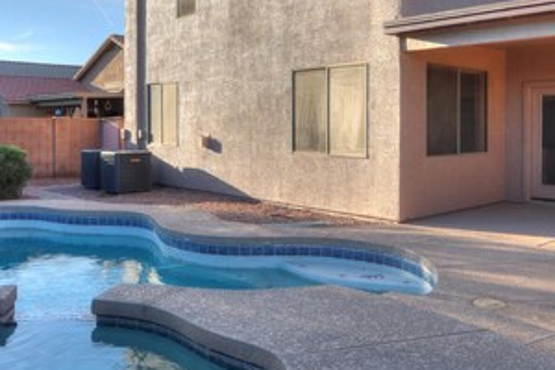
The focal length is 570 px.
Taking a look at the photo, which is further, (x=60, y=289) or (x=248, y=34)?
(x=248, y=34)

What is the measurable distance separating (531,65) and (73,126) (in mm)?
12721

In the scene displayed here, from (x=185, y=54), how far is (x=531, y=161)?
8337 millimetres

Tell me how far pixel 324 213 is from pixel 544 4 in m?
5.19

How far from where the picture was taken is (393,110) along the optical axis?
877 cm

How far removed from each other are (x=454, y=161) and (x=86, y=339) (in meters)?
6.45

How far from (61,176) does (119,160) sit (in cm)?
429

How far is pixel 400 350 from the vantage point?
389 cm

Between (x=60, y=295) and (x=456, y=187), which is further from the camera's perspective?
(x=456, y=187)

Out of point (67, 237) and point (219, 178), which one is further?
point (219, 178)

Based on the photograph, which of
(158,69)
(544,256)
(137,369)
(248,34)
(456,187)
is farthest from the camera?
(158,69)

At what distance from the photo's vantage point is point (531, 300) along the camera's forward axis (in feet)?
16.4

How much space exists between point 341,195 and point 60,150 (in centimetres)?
1006

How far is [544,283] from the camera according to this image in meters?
5.48

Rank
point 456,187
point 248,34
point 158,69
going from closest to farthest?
point 456,187
point 248,34
point 158,69

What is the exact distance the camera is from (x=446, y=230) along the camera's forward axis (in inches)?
325

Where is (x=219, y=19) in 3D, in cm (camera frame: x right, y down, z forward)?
(-125, -368, 1273)

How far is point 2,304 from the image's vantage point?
5.97m

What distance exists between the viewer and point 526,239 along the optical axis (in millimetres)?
7465

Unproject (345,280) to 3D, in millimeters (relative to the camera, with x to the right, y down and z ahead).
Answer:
(850, 1139, 7115)

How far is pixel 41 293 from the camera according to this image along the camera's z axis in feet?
23.7

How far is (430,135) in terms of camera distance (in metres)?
9.23

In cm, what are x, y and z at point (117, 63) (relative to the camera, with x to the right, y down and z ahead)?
(-752, -593, 2865)
